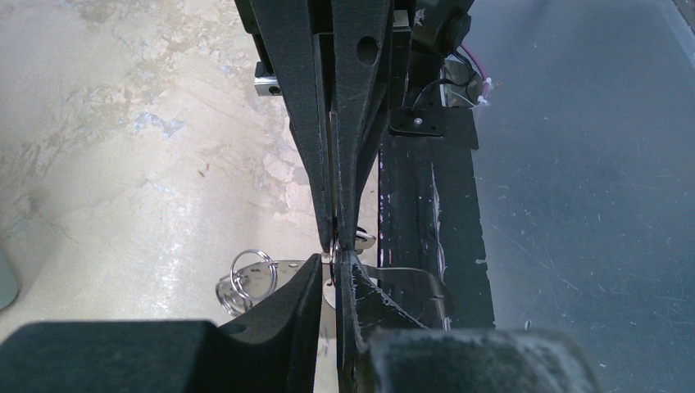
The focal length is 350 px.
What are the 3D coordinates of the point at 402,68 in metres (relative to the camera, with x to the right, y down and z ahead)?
(0.023, -0.061, 0.163)

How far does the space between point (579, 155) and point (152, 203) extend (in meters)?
0.508

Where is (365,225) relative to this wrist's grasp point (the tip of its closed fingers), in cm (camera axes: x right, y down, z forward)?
(2.2, 0.4, 22.9)

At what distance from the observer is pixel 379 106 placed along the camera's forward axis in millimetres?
170

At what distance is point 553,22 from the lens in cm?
57.5

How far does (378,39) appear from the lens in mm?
117

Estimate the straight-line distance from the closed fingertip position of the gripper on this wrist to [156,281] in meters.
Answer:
0.257

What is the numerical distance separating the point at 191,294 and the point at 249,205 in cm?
10.3

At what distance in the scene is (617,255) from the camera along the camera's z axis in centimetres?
38.2

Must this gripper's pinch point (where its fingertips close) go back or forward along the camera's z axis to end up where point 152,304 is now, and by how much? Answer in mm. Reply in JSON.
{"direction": "forward", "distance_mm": 170}

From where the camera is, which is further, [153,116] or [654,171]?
[654,171]

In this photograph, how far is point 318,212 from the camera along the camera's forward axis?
0.139 m

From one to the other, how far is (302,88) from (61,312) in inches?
13.03

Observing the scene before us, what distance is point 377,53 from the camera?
0.120m

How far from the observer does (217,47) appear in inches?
18.93

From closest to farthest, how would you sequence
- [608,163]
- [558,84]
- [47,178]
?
[47,178]
[608,163]
[558,84]

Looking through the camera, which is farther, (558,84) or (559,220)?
(558,84)

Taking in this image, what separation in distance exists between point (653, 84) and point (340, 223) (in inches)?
24.63

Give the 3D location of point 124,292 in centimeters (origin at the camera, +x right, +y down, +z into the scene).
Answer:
(-21.0, 8.6, 32.0)

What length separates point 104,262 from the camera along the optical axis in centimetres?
33.1

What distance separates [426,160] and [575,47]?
0.353 meters

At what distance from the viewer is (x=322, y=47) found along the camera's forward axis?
121 mm

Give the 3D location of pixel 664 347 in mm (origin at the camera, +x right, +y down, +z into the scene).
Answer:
(303, 144, 339)

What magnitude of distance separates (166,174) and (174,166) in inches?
0.48

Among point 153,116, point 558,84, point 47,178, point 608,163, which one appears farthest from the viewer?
point 558,84

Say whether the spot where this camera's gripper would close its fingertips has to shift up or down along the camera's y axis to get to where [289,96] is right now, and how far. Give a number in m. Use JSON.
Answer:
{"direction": "up", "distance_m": 0.061}
